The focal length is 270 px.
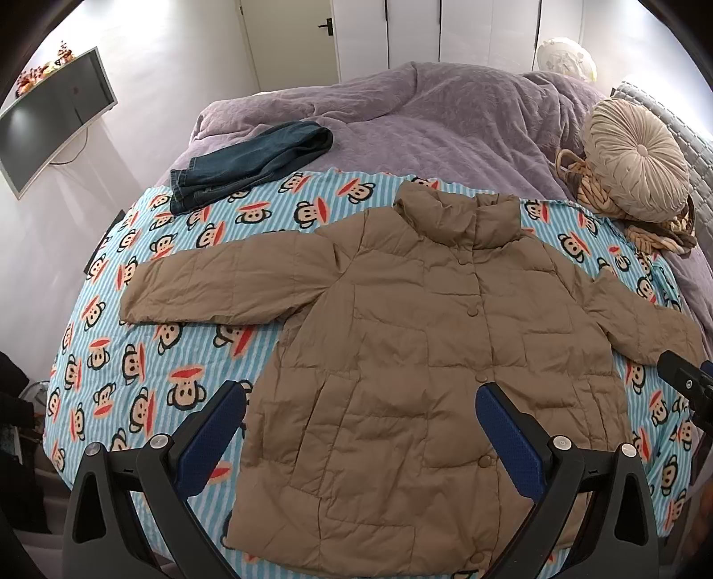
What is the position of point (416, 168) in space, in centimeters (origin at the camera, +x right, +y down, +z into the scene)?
(14.0, -32.5, 59.2)

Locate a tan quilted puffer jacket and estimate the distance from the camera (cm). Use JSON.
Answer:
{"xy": [401, 356], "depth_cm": 33.1}

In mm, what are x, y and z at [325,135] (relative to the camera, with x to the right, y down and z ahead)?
(-86, -439, 617)

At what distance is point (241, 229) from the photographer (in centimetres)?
49.0

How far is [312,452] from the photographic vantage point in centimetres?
27.7

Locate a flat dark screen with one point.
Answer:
[53, 120]

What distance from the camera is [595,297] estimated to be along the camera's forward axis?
352 millimetres

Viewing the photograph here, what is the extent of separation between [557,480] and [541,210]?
0.661 metres

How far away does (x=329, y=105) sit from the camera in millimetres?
739

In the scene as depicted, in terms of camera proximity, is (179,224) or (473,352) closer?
(473,352)

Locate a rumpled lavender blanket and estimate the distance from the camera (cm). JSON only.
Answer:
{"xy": [423, 116], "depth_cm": 75.1}

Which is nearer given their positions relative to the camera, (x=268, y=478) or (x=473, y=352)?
(x=268, y=478)

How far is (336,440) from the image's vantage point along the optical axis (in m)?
0.283

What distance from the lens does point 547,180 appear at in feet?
1.770

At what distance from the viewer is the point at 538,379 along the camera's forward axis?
29.8 centimetres

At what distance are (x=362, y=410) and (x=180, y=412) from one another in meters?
0.270

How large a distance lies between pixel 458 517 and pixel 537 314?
308mm

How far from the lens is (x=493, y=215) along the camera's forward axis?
42.7cm

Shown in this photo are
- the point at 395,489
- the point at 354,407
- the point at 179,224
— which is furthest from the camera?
the point at 179,224

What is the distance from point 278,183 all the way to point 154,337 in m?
0.429
